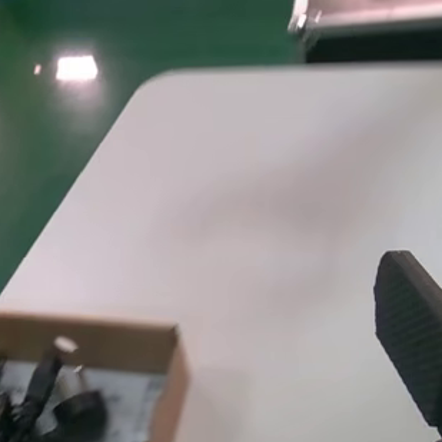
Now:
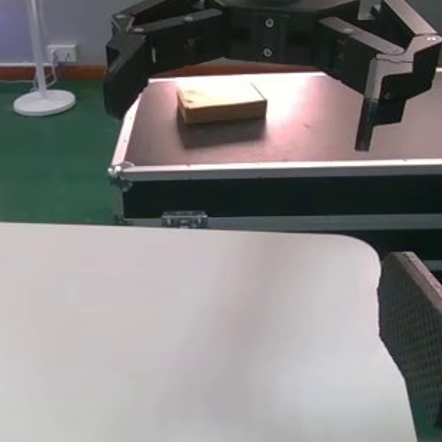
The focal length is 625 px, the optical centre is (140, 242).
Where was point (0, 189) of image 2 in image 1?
[149, 65]
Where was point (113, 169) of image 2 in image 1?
[297, 21]
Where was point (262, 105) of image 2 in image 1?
out of view
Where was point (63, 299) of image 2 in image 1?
[299, 156]
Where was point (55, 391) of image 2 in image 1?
[312, 265]
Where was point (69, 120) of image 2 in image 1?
out of view
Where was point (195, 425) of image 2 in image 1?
out of view
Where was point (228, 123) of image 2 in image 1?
out of view
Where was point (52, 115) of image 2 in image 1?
out of view
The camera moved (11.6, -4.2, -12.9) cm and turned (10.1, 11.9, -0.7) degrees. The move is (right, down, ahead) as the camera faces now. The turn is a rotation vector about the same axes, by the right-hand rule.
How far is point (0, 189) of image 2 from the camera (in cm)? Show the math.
In image 1: (149, 65)
Lens distortion: small
Corrected for the turn = (149, 65) rotated by (-10.1, -11.9, 0.7) degrees = (21, 177)
Disparity in x = 21 - 0 = 21 px
Pixels from centre = 21 - 140 = -119 px
Depth = (focal length * move right - pixels from centre * move ahead) / disparity = (625 * 11.6 - (-119) * (-12.9)) / 21 = (7250 - 1535.1) / 21 = 5714.9 / 21 = 272.1 cm
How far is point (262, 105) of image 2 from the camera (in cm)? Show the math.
In image 1: out of view, so can't triangulate
Depth: about 185.6 cm
